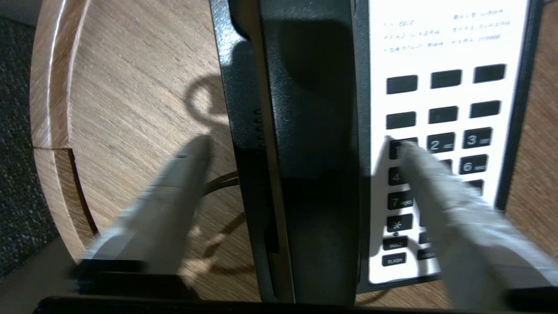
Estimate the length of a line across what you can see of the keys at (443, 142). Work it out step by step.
Actual span ≈ 1.4 cm
Opposite edges: (427, 145), (453, 141)
Apparent span = √((453 - 427)² + (145 - 141)²) = 26 px
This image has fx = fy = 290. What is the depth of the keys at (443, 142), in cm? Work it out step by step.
Distance = focal length × actual span / apparent span = 290 × 1.4 / 26 = 15.6 cm
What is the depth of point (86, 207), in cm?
19.4
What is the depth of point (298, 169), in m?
0.119
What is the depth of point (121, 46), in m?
0.178
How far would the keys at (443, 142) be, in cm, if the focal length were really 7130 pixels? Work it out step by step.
Distance = focal length × actual span / apparent span = 7130 × 1.4 / 26 = 383.9 cm
